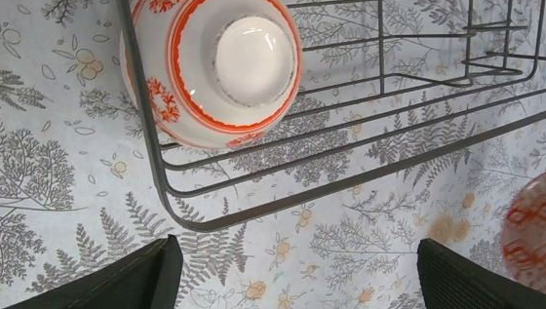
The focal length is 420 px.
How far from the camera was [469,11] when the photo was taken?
407mm

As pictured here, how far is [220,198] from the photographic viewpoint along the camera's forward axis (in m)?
0.330

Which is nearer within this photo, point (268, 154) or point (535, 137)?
point (268, 154)

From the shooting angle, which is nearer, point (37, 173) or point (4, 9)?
point (4, 9)

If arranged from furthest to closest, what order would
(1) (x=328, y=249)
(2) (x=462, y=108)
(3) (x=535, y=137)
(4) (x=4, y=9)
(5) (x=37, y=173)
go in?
1. (3) (x=535, y=137)
2. (2) (x=462, y=108)
3. (1) (x=328, y=249)
4. (5) (x=37, y=173)
5. (4) (x=4, y=9)

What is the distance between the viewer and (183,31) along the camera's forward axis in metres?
0.222

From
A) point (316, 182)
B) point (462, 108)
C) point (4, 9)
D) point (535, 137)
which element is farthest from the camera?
point (535, 137)

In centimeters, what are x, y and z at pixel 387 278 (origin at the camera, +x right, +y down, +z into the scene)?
(12.7, 13.7, 44.8)

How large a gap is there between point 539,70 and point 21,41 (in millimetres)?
527

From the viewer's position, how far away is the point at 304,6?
31.5cm

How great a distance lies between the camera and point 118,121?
11.10 inches

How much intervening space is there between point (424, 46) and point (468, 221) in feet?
0.769

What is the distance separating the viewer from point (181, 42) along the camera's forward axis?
0.729ft

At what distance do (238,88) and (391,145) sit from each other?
0.227 meters

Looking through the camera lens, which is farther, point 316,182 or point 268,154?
point 316,182

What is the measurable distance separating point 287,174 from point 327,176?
43 millimetres

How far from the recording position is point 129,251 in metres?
0.304

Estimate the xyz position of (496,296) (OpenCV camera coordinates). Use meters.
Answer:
(0.047, 0.030, 0.083)

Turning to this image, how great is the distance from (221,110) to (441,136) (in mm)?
288

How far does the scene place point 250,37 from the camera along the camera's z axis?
221 mm

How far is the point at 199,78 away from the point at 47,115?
0.105m

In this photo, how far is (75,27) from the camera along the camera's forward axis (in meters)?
0.260

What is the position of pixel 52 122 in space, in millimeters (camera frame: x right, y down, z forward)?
(-133, -19, 264)
